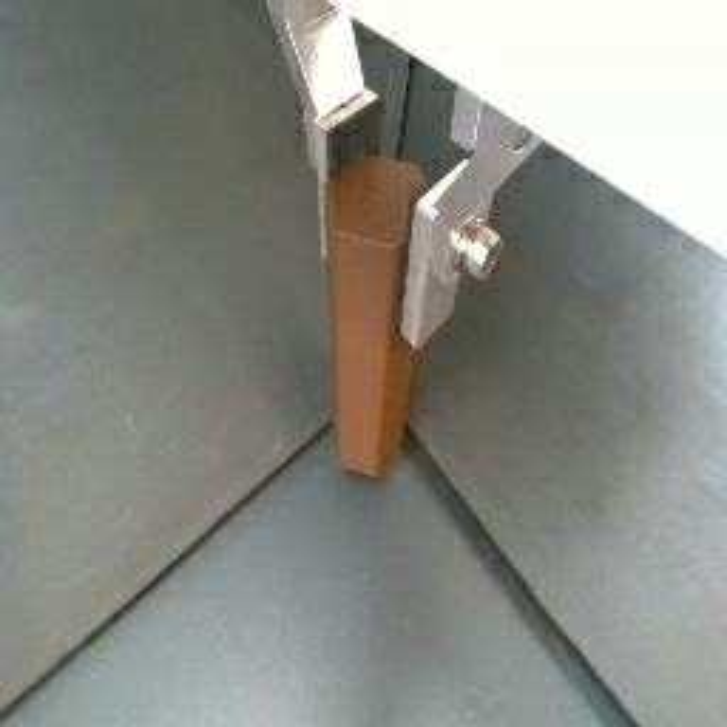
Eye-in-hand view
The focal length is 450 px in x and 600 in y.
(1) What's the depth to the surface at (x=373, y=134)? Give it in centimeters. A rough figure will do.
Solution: About 14 centimeters
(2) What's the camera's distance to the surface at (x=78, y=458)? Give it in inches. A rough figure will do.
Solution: About 7 inches
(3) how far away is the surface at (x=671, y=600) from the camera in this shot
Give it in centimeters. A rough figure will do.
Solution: About 16 centimeters
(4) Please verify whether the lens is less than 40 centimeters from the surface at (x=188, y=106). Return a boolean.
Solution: True
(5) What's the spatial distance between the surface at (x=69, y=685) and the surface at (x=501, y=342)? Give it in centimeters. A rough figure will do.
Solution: About 21 centimeters
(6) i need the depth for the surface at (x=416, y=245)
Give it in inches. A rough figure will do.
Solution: About 5 inches
